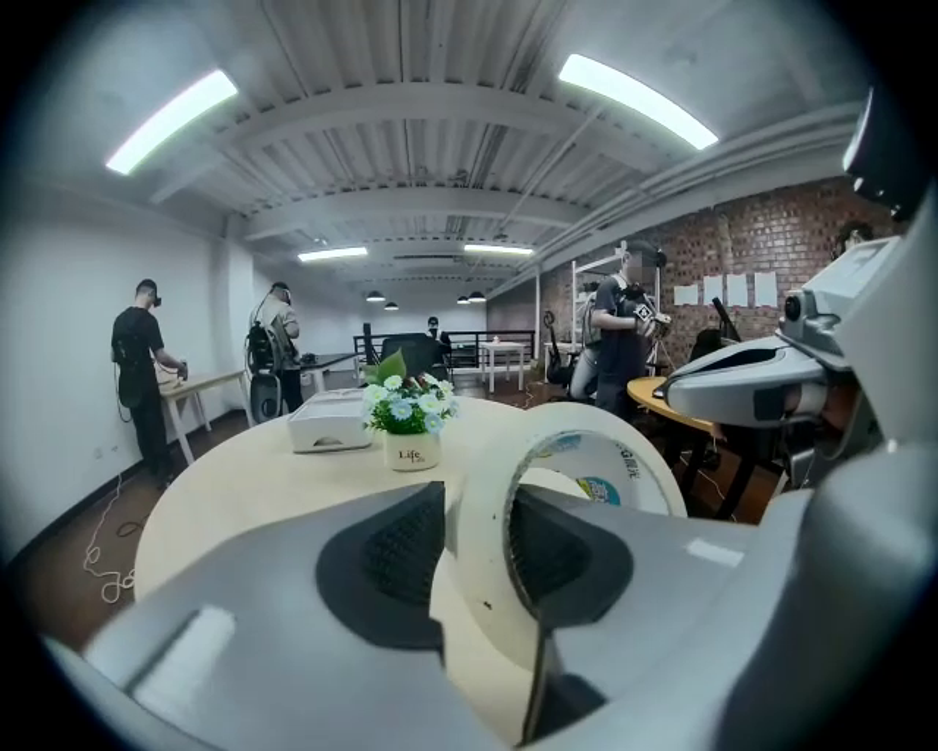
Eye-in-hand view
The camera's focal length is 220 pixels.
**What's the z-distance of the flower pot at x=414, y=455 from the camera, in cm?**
Approx. 39.7 centimeters

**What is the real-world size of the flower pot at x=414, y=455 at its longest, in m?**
Approx. 0.109 meters

